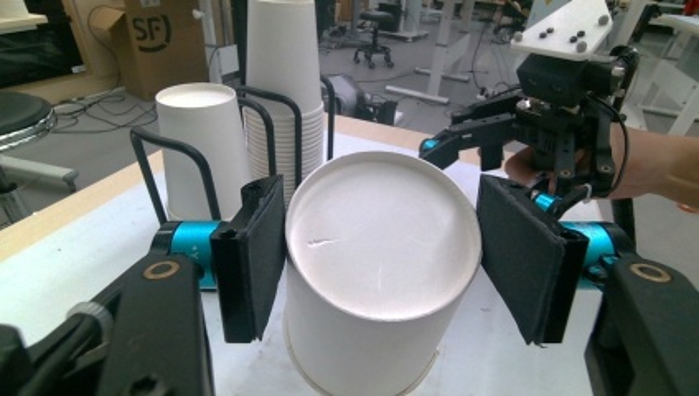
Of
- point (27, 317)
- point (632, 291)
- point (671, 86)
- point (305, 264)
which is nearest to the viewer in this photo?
point (632, 291)

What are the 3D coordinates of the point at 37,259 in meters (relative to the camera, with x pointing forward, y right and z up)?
(0.304, -0.268, -0.053)

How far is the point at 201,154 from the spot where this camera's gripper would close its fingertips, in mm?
175

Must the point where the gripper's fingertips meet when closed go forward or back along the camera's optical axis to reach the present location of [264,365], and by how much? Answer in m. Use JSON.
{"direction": "forward", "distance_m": 0.127}

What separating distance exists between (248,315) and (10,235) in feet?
1.261

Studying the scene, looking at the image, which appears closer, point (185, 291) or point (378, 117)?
point (185, 291)

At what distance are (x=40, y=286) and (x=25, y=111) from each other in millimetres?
816

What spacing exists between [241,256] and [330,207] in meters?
0.031

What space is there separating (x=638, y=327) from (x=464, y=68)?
3640 mm

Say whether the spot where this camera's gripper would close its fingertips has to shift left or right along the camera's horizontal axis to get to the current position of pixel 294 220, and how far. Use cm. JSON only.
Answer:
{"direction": "left", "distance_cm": 2.4}

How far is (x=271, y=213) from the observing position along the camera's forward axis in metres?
0.086

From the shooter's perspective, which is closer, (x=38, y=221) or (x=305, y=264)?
(x=305, y=264)

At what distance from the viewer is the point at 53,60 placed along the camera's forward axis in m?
2.157

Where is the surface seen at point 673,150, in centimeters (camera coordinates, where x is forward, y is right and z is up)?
(26.8, 24.4, 3.5)

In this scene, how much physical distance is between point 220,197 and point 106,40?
8.816ft

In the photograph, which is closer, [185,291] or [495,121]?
[185,291]

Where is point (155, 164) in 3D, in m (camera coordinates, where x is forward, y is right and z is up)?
(0.454, -0.247, 0.043)

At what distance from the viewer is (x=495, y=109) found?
0.284 metres

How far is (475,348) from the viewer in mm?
262

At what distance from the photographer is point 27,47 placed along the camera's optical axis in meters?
2.043

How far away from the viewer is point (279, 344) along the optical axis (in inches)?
10.02

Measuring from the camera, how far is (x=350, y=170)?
4.00 inches

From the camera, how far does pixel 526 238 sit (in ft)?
0.250

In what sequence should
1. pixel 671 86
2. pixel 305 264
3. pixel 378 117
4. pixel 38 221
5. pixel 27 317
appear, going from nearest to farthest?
pixel 305 264 < pixel 27 317 < pixel 38 221 < pixel 378 117 < pixel 671 86

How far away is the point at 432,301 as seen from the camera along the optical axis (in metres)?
0.084

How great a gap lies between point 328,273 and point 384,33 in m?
4.295

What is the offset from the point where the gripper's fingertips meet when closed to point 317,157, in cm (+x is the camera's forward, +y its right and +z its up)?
(24.2, -4.1, 4.7)
